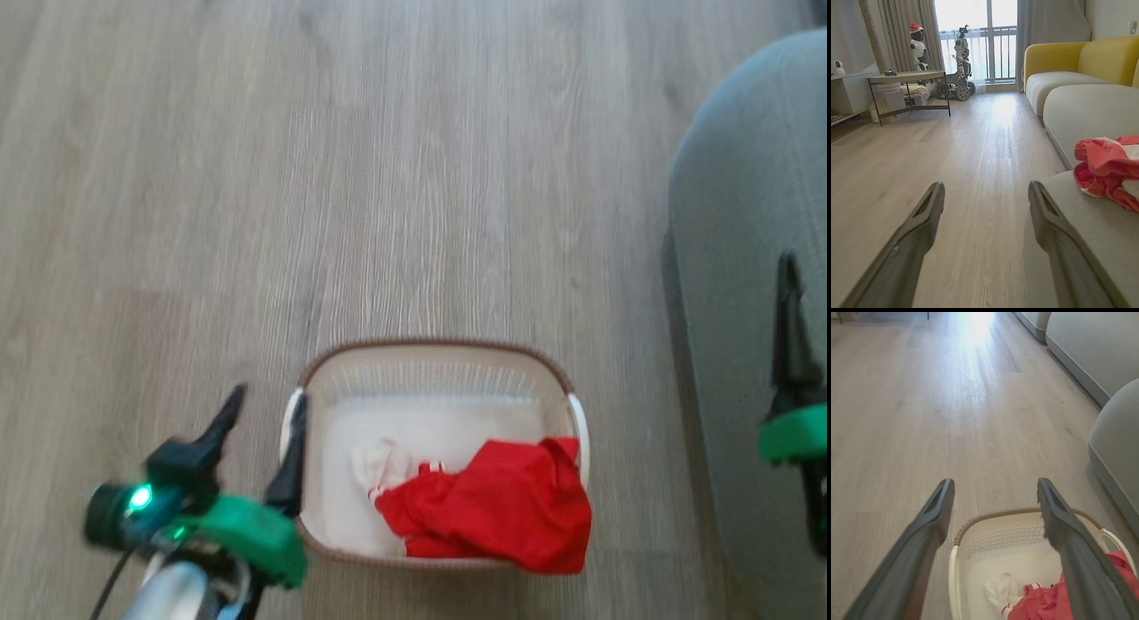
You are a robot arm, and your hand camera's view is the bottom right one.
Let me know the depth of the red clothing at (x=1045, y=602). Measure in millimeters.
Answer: about 341 millimeters
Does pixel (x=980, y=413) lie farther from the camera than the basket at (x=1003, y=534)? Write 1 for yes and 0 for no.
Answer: 1
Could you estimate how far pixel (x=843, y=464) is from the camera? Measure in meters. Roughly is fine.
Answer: about 0.67 meters
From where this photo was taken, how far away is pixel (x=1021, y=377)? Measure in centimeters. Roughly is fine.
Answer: about 121 centimeters
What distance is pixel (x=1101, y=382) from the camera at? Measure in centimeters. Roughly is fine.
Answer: about 92 centimeters
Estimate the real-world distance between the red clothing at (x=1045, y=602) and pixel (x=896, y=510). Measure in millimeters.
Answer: about 423 millimeters
